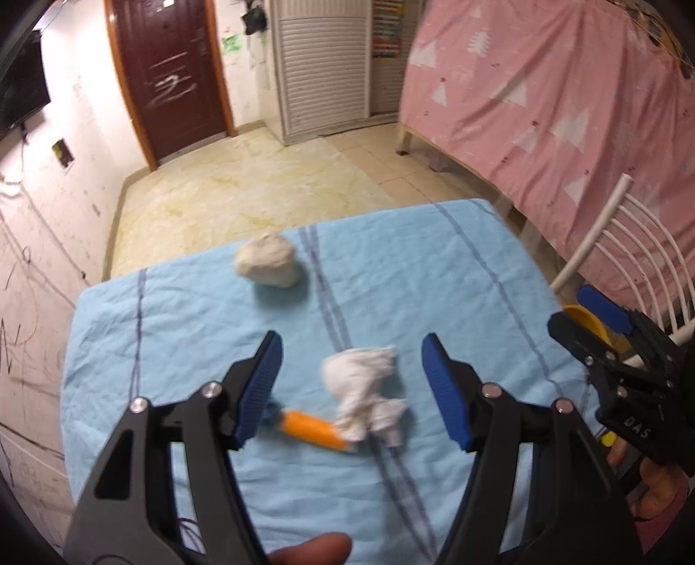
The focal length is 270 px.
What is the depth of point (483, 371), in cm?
19.6
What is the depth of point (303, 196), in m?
1.517
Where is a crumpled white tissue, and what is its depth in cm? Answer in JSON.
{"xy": [367, 391], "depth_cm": 16.7}
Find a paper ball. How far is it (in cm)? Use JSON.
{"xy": [267, 264], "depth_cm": 21.6}
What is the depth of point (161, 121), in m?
1.601
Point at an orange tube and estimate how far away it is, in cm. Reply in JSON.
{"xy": [313, 428], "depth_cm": 15.8}
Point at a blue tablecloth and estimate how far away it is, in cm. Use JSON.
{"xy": [435, 270], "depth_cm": 25.9}
